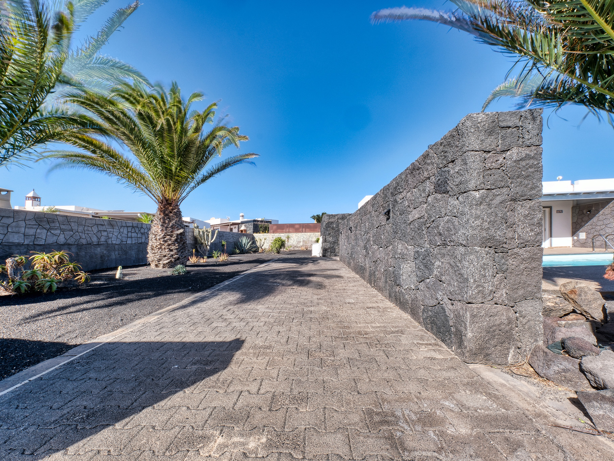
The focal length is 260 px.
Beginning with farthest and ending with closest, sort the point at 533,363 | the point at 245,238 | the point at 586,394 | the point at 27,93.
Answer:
1. the point at 245,238
2. the point at 27,93
3. the point at 533,363
4. the point at 586,394

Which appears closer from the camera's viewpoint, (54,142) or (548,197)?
(54,142)

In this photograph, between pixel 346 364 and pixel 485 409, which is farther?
pixel 346 364

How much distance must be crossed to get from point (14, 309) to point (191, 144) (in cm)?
535

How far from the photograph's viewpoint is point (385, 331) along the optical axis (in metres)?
3.11

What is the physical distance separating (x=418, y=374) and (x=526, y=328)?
1.05m

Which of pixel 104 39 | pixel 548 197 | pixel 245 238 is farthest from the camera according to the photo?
pixel 245 238

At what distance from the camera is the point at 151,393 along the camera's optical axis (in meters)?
1.82

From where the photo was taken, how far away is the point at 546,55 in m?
2.94

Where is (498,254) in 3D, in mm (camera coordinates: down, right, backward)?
(205, 1627, -2322)

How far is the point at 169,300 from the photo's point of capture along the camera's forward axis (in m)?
4.51

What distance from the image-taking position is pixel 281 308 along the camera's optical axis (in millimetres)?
4113

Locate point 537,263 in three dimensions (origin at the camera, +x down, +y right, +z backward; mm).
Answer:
(283, 1959, -2343)

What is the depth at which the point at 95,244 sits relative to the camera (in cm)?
758

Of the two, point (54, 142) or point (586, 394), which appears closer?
point (586, 394)

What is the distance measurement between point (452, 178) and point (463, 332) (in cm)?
141

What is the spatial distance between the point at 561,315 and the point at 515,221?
57.2 inches

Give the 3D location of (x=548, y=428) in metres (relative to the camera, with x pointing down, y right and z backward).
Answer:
(1.17, 1.42, -1.62)

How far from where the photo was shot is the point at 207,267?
9.32 meters

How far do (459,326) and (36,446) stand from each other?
10.2ft

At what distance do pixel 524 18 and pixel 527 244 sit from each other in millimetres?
2564

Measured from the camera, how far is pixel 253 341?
276cm

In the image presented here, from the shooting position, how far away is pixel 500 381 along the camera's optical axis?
6.83ft
